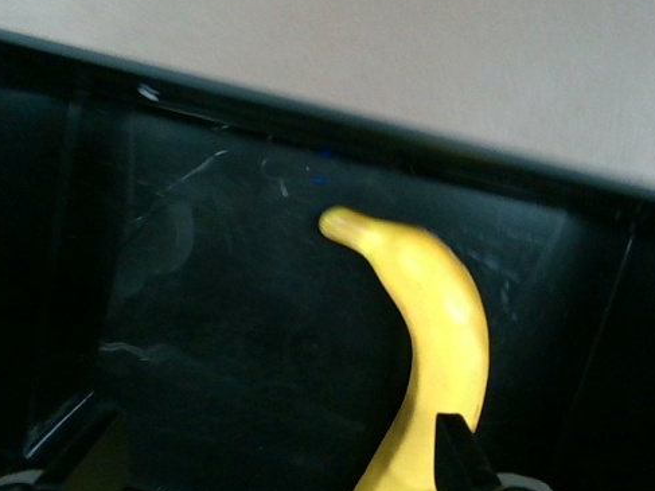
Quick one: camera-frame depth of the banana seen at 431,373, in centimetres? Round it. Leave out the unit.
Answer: 25
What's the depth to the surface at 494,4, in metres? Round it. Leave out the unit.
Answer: 0.26
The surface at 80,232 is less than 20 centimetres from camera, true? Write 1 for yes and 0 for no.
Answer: 0
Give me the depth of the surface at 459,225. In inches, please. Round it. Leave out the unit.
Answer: 11
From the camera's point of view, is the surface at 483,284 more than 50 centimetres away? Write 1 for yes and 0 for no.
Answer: 0
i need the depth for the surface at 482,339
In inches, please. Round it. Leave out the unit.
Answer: 10
